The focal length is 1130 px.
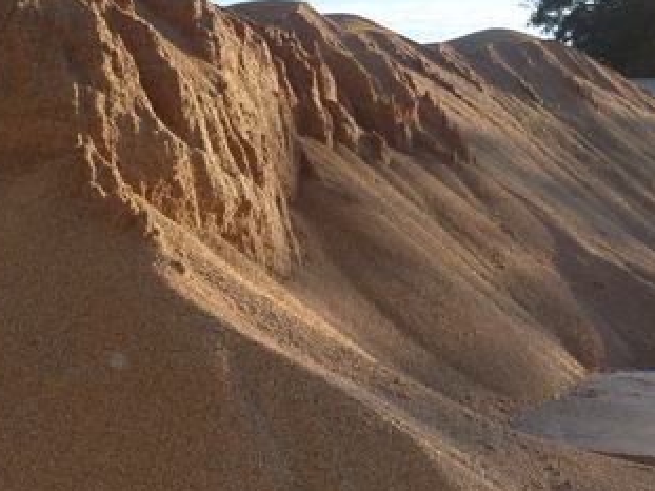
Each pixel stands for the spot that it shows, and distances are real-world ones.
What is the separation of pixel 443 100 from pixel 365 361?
7760mm

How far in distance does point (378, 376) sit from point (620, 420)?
8.35 feet

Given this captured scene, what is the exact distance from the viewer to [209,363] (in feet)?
15.5

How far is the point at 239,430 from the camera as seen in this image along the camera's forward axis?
4478 mm

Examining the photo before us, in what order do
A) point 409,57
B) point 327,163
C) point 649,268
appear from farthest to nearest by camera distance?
point 409,57 → point 649,268 → point 327,163

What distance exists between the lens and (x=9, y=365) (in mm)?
4679

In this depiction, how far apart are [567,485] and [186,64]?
372 cm

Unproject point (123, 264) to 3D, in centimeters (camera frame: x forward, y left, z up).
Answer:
(515, 94, -9)

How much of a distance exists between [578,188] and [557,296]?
4.00m

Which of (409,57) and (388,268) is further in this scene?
(409,57)

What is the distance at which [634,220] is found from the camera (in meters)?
13.9

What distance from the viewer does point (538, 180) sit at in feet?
43.0

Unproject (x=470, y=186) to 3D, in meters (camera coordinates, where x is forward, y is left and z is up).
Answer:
(11.40, -1.41, 0.58)

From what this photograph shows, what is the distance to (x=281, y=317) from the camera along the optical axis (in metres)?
5.92

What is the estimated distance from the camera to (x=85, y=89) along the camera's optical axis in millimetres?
5922

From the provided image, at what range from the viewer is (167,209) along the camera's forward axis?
637cm

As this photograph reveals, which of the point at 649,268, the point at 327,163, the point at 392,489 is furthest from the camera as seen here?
the point at 649,268

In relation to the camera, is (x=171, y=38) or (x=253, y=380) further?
(x=171, y=38)

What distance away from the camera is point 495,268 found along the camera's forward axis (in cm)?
1001

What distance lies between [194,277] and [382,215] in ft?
12.8

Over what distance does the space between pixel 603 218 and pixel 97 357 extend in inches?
373

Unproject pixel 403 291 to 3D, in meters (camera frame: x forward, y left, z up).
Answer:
(8.39, -0.56, -0.34)

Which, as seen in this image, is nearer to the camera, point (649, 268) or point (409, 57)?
point (649, 268)
